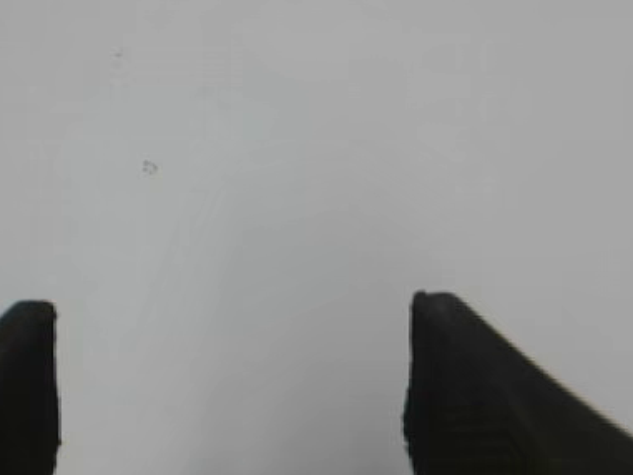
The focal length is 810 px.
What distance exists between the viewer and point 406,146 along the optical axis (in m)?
0.438

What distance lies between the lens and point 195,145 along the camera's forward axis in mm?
419

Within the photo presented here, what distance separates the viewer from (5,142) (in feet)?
1.327

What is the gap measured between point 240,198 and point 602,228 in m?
0.182

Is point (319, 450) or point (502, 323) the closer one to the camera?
point (319, 450)

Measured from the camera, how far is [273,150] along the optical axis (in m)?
0.425

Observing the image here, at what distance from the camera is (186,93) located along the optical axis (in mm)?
438

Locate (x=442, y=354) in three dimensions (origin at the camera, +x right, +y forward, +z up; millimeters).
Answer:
(16, 105, -15)

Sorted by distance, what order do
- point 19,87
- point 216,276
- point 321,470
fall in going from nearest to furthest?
point 321,470 → point 216,276 → point 19,87

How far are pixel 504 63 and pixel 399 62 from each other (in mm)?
62

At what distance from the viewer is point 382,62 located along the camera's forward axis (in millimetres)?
470

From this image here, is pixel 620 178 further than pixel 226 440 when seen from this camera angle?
Yes

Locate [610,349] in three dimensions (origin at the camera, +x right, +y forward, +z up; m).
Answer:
(0.132, 0.388, -0.050)

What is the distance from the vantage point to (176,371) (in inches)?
13.88

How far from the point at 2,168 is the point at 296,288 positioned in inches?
6.25

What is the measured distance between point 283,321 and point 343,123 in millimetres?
124

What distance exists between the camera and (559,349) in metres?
0.385

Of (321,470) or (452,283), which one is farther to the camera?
(452,283)

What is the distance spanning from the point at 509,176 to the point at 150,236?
0.620ft

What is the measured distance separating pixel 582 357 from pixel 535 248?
0.058 metres

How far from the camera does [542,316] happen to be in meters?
0.392

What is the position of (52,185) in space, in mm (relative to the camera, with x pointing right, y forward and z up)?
(-131, 394, 26)

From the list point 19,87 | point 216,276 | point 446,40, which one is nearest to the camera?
point 216,276
